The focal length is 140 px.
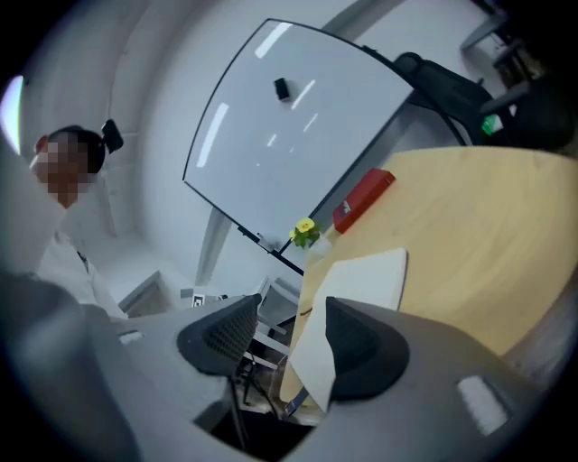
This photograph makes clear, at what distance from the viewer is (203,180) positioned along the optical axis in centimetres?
78.9

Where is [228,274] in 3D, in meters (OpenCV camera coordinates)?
(-0.784, 0.566, 1.656)

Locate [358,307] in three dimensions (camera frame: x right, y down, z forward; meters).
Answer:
(0.041, 0.044, 0.069)

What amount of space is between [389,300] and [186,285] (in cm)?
252.0

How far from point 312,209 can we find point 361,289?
528mm

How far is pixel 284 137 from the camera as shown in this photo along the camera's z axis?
578mm

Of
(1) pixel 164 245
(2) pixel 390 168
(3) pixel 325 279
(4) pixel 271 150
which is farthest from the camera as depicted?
(1) pixel 164 245

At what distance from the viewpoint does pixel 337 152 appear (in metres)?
0.551

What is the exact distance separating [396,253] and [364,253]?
0.336 ft

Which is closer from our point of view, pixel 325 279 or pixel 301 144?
pixel 325 279

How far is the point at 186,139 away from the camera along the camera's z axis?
0.861 meters

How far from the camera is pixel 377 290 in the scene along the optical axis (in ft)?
0.608

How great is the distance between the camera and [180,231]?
1.359 meters

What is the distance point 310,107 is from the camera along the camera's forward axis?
490mm

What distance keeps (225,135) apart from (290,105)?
386 millimetres

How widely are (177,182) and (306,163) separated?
4.113ft

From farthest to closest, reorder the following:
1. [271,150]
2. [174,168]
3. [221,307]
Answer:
1. [174,168]
2. [271,150]
3. [221,307]

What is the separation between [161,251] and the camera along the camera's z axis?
1.757m

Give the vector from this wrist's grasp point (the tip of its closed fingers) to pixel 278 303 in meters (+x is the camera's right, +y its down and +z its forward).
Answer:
(-0.117, 0.876, 1.529)

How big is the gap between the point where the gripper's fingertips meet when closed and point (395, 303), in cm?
16.8

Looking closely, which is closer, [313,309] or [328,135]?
[313,309]

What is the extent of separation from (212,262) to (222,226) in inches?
24.75

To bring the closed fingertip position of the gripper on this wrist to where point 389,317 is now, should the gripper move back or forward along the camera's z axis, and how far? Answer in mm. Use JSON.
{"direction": "back", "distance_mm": 55}

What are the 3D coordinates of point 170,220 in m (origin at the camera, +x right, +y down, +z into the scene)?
(-1.409, -0.129, 1.336)

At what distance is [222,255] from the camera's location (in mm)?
1521

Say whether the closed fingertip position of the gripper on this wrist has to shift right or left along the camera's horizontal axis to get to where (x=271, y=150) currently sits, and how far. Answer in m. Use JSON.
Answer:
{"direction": "left", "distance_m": 0.077}

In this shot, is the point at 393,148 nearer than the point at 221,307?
No
